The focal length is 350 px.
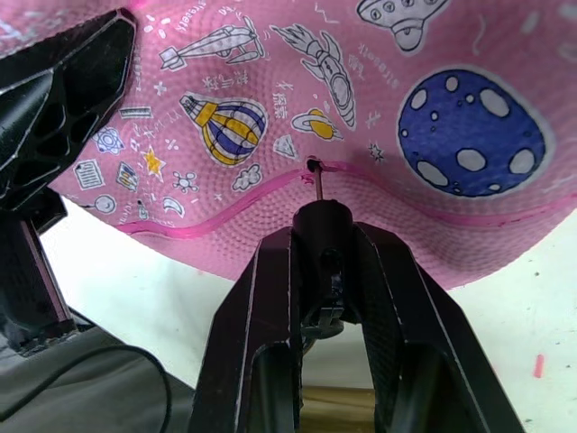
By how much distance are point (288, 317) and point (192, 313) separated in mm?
261

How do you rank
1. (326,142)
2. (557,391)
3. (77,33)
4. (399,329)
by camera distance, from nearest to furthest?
(399,329) → (77,33) → (326,142) → (557,391)

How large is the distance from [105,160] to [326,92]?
0.073 metres

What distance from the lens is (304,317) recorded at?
8.8cm

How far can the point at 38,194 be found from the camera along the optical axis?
106mm

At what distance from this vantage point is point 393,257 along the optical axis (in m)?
0.076

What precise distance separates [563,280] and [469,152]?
0.358 feet

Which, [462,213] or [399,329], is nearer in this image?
[399,329]

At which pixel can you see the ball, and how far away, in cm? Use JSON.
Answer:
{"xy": [433, 172], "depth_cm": 8.1}

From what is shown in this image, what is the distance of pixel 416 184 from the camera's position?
0.293ft

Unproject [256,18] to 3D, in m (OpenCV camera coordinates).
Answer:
(-0.008, -0.045, 0.081)

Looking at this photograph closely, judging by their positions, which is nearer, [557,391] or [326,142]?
[326,142]

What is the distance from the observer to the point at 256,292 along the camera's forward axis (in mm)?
70

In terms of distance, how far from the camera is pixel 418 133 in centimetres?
7.7

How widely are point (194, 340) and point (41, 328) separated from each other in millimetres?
221

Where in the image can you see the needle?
[315,180]

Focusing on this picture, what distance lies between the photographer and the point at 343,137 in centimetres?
10.0

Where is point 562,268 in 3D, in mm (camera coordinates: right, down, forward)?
(109, 22, 141)

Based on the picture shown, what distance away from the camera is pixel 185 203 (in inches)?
4.77
